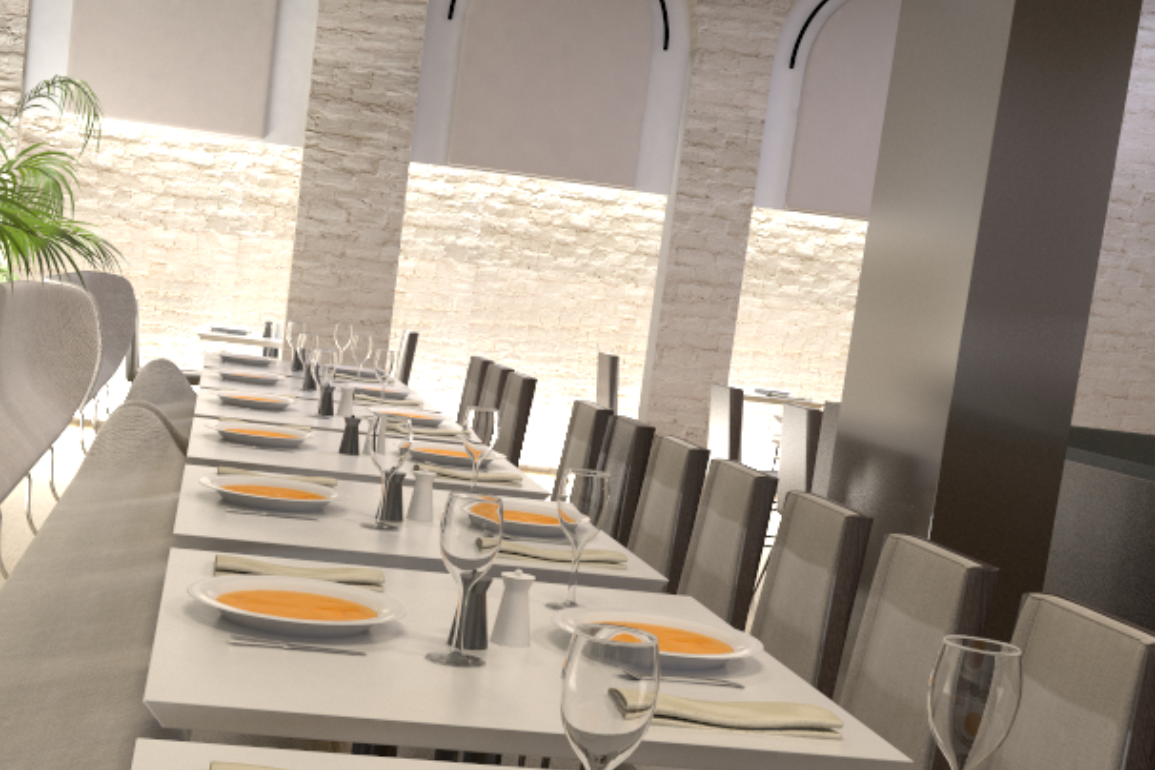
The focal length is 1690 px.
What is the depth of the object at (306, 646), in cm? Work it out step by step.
Opposite edges: (229, 640), (365, 652)
Real size ≈ 18.4 cm
Apparent size = √((365 - 229)² + (652 - 640)²) = 137 px
Depth = focal length · real size / apparent size = 1690 · 18.4 / 137 = 227.0 cm
